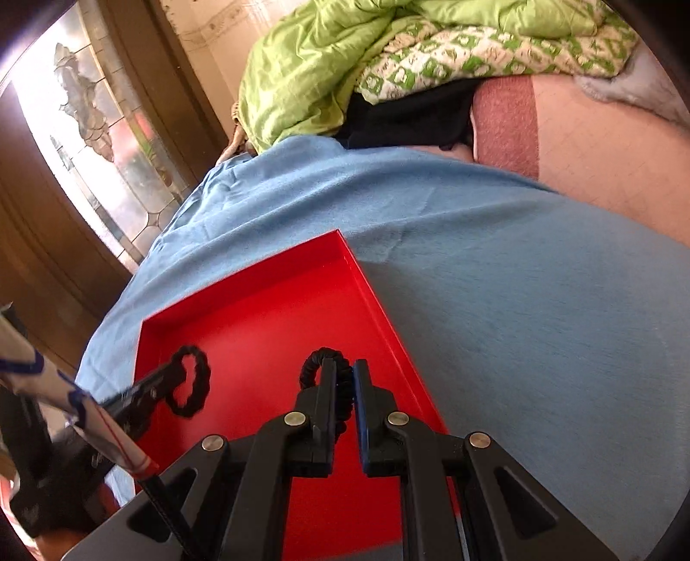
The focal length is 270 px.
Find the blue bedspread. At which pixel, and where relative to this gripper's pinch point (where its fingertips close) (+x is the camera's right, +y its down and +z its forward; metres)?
(539,302), offset (0.166, -0.032, 0.046)

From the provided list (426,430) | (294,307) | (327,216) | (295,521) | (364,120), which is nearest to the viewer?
(426,430)

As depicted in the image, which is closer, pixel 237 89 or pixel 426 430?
pixel 426 430

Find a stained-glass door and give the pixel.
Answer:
(95, 143)

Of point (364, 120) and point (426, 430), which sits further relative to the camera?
point (364, 120)

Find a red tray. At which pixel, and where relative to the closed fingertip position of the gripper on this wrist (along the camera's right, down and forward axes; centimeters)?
[259,319], offset (-7.5, -1.6, 10.5)

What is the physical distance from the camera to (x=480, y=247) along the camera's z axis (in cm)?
22.8

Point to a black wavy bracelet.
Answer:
(198,382)

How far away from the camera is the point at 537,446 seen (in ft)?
0.376

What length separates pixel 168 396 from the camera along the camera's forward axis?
5.91 inches

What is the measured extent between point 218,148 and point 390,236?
89.4 cm

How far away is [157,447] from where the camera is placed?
0.550 feet

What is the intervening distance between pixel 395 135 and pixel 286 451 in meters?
0.453

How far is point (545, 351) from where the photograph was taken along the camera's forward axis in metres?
0.151

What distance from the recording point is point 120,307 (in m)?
0.312

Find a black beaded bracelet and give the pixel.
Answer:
[321,354]

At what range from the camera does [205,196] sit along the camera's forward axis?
47.7 cm

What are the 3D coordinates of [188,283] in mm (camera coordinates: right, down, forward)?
(-199, -19, 307)

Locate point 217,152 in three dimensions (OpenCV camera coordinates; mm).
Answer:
(-461, -546, 808)

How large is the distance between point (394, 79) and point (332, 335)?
394 mm

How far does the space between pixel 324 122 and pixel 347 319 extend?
1.237 feet

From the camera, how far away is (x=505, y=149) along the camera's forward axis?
293mm
